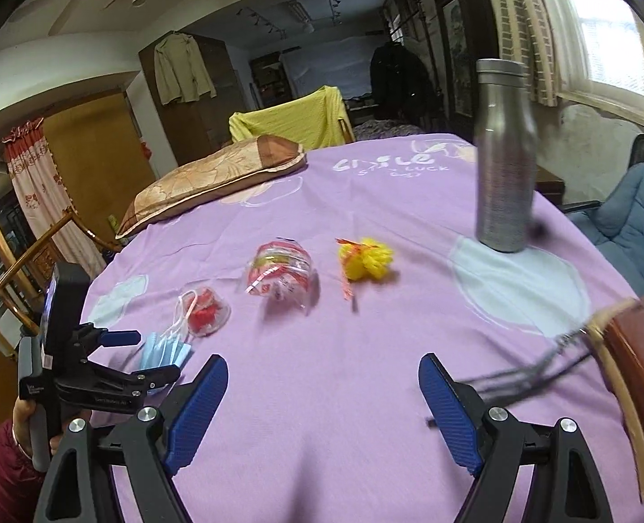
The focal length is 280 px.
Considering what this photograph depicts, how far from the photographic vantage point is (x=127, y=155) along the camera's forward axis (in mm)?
1897

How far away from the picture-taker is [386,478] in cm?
12.5

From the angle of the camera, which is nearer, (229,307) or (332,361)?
(332,361)

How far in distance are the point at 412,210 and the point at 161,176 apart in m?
2.696

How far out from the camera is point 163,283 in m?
0.402

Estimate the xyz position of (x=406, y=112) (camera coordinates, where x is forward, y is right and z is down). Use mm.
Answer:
(2181, 764, -1383)

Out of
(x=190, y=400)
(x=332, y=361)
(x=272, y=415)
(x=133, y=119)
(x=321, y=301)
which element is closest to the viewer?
(x=190, y=400)

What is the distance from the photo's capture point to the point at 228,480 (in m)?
0.139

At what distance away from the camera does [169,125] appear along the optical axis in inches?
80.79

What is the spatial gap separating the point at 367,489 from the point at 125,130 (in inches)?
113.14

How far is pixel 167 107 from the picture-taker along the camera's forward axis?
1.942 metres

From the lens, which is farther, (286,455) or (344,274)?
(344,274)

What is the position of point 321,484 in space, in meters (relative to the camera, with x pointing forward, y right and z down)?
(0.130, -0.001, 0.138)

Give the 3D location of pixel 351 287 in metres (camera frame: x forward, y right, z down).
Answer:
(0.276, 0.030, 0.026)

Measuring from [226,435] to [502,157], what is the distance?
0.356m

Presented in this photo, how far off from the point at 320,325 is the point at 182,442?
0.189m

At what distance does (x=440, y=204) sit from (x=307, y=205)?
0.722 feet

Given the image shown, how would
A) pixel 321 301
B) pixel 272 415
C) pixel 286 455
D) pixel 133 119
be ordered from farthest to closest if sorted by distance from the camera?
1. pixel 133 119
2. pixel 321 301
3. pixel 272 415
4. pixel 286 455

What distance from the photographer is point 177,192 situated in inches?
25.96

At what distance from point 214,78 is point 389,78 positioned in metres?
1.789

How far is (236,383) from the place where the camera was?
21.2 cm

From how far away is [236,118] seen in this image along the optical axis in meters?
1.207

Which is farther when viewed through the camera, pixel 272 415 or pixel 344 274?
pixel 344 274
